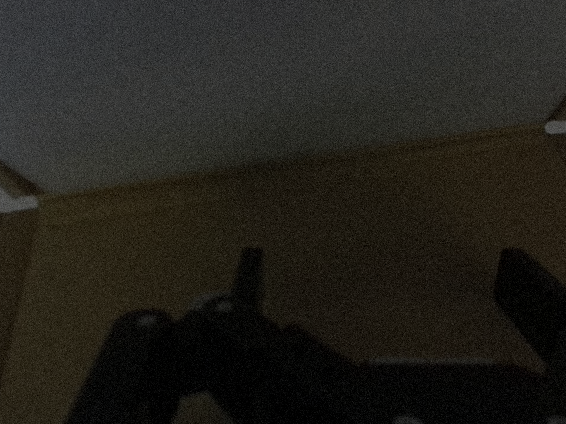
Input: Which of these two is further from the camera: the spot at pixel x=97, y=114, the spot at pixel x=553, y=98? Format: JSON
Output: {"result": "spot at pixel x=553, y=98"}
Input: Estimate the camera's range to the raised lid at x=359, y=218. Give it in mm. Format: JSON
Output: {"result_mm": 188}
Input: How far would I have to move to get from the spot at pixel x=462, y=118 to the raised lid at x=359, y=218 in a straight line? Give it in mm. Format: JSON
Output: {"result_mm": 66}
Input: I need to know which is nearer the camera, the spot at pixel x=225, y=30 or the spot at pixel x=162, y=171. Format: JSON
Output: {"result": "spot at pixel x=225, y=30"}
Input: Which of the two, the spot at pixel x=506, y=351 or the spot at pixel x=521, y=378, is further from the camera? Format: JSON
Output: {"result": "spot at pixel x=506, y=351"}
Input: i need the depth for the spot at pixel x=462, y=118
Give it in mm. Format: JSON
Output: {"result_mm": 193}
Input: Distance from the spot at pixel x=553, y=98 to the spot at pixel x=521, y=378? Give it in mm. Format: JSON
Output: {"result_mm": 147}
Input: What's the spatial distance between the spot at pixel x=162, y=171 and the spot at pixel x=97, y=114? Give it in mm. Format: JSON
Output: {"result_mm": 44}
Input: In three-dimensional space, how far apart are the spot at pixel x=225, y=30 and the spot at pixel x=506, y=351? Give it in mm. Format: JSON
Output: {"result_mm": 146}
